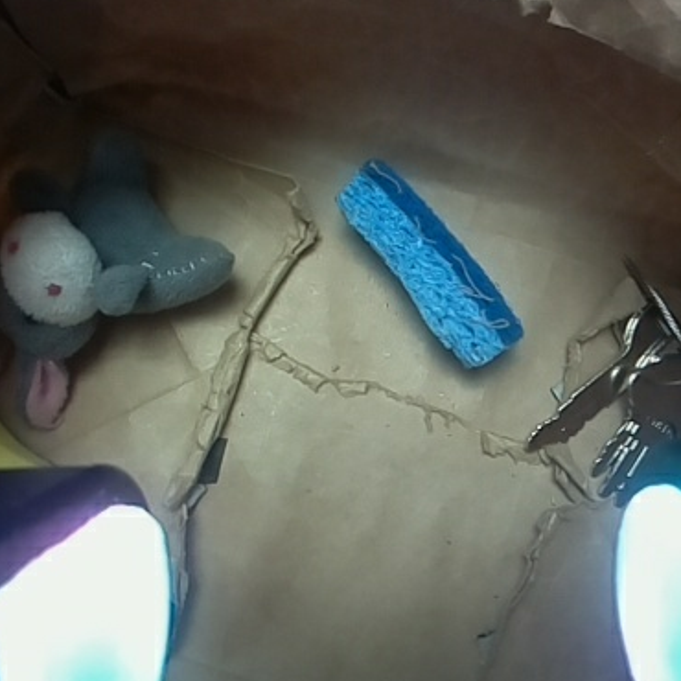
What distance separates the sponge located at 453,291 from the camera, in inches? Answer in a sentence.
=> The sponge located at 453,291 appears at a camera distance of 6.8 in.
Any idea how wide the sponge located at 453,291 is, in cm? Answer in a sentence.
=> The true width of the sponge located at 453,291 is 2.0 cm.
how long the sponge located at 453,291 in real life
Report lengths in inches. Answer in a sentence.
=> The length of the sponge located at 453,291 is about 2.6 in.
